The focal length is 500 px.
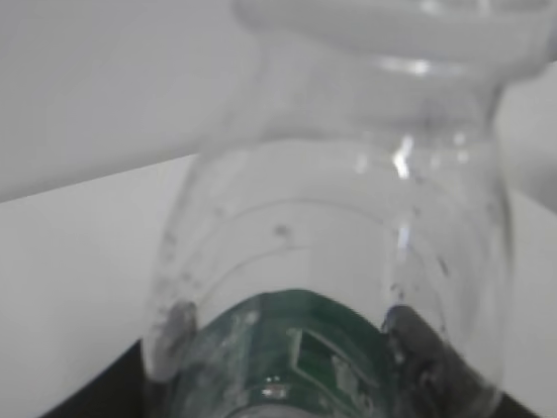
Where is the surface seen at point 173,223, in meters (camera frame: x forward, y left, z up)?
(0.271, 0.057, -0.008)

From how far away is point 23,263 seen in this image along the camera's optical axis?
0.773ft

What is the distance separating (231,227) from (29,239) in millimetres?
100

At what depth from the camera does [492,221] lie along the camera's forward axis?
310mm

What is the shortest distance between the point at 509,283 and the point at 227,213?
0.505 ft

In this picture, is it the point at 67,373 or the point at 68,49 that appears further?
the point at 68,49

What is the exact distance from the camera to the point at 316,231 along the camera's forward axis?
28.2 centimetres

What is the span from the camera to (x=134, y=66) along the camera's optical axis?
0.927 feet

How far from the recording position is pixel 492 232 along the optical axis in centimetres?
30.0

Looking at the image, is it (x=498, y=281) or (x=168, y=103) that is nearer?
(x=498, y=281)

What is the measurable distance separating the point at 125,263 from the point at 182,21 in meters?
0.140

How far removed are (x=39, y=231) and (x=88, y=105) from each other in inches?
2.98

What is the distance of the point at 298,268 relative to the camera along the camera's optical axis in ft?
0.828

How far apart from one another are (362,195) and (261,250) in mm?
95

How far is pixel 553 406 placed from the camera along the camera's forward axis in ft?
0.643

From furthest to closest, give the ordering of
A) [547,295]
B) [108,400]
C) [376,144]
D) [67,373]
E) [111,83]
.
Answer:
[376,144] > [111,83] > [547,295] > [67,373] > [108,400]

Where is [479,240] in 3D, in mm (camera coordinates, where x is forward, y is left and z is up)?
(293, -118, -19)

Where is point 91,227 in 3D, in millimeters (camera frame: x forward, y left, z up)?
(260, 97, -10)

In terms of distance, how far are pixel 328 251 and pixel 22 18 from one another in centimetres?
18.9

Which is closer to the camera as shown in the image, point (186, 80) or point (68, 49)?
point (68, 49)

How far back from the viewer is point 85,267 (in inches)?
9.31

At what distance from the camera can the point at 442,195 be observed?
33.3 cm

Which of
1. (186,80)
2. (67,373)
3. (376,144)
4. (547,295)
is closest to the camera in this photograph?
(67,373)
